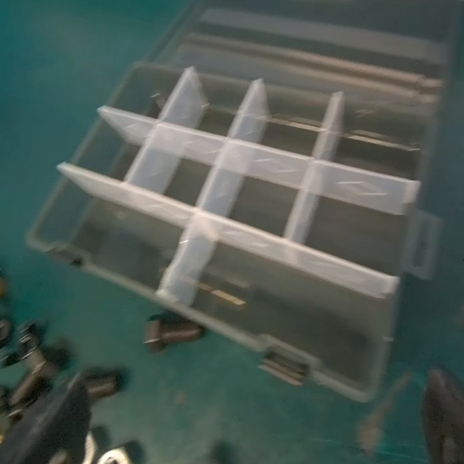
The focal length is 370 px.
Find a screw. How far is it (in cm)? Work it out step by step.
Position in the image: (163, 333)
Edges: (144, 338), (194, 322)
Size in the image = √((194 - 144)² + (338 - 322)²) = 52 px
Physical size ≈ 4.0 cm
Distance = focal length × physical size / size in the image = 370 × 4.0 / 52 = 28.5 cm
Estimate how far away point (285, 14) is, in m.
0.435
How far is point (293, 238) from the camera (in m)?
0.271
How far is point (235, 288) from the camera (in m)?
0.309
